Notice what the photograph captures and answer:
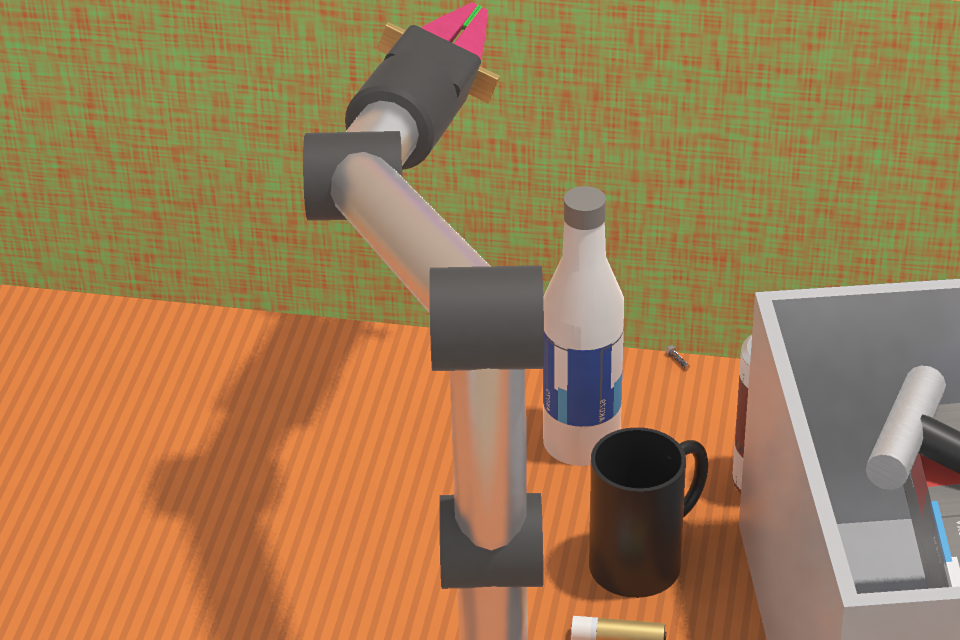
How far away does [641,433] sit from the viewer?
5.529 feet

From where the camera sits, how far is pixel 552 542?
5.725 ft

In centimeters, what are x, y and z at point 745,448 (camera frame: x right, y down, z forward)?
(19.1, 9.3, 170.2)

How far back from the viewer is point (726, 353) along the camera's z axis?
2330mm

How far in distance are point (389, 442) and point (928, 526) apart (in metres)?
0.463

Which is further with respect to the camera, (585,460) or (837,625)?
(585,460)

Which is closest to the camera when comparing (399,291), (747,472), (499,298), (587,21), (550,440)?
(499,298)

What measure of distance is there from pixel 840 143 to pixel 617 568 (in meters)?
0.621

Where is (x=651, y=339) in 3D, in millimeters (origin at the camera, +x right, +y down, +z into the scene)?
(170, 19, 2336)

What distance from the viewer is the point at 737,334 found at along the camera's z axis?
7.587ft

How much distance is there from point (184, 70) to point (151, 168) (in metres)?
0.126

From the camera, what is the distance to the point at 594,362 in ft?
5.728

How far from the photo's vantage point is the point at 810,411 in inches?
66.07

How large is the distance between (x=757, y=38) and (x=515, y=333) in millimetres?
838

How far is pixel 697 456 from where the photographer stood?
1706 mm

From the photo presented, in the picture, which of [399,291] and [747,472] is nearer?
[747,472]

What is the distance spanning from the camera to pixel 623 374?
6.211 ft

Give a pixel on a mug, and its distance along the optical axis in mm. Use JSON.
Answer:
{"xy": [640, 517], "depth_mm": 1649}

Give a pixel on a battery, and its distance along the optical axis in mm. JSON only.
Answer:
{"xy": [615, 629], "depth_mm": 1652}
